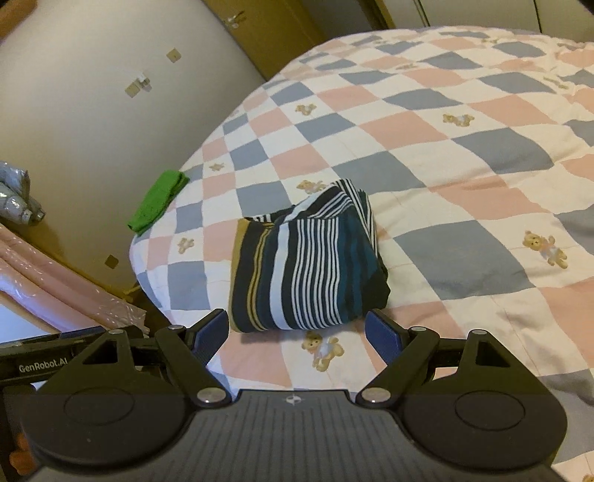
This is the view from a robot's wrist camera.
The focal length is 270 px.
1. Say the depth of the spot at pixel 270,286.
I'd estimate 0.402 m.
2. For this image, determine the depth of the spot at pixel 473,58.
Depth: 0.549 m.
3. What's the depth to the striped garment?
I'd estimate 0.393 m.
